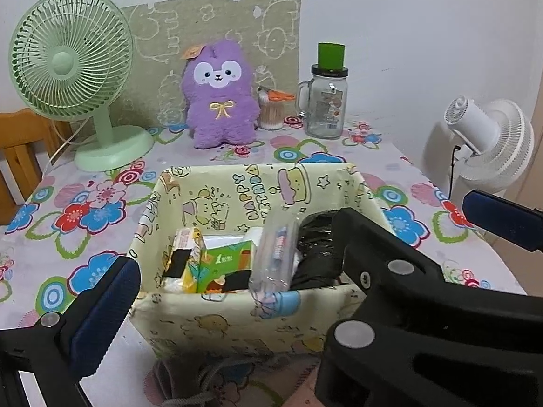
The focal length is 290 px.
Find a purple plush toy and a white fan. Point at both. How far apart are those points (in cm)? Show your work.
Purple plush toy: at (216, 82), depth ≈ 51.5 cm
White fan: at (496, 132), depth ≈ 56.7 cm
Gap across the image ≈ 72.3 cm
Depth gap = 56.7 - 51.5 = 5.2 cm
Total distance = sqrt(gap across the image^2 + depth gap^2) = sqrt(72.3^2 + 5.2^2) = 72.5 cm
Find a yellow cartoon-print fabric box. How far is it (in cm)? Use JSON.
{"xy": [221, 200], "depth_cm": 29.3}
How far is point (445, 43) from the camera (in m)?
0.626
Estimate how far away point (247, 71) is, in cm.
54.5
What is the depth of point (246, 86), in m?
0.535
